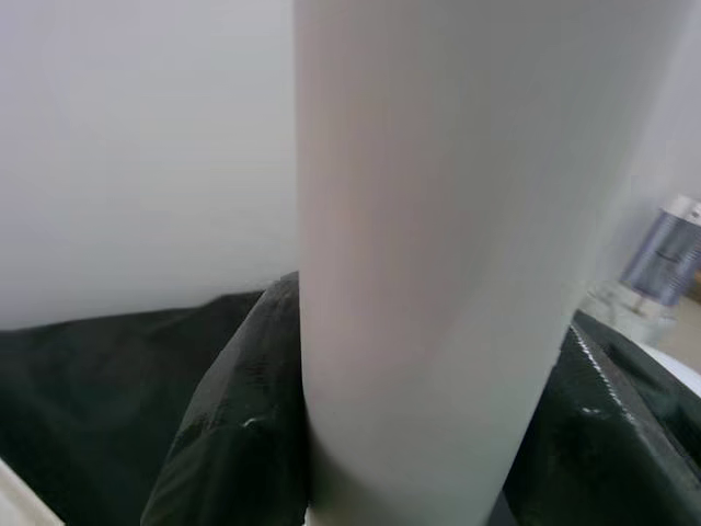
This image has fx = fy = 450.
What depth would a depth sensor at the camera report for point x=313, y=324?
around 5.9 centimetres

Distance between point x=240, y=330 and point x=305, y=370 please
around 1.4 centimetres

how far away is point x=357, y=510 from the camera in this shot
around 6.3 centimetres

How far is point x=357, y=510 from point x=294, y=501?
around 0.9 centimetres

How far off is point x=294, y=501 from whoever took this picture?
around 6.3 centimetres

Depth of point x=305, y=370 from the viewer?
around 6.3 centimetres

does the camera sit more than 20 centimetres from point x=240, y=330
no

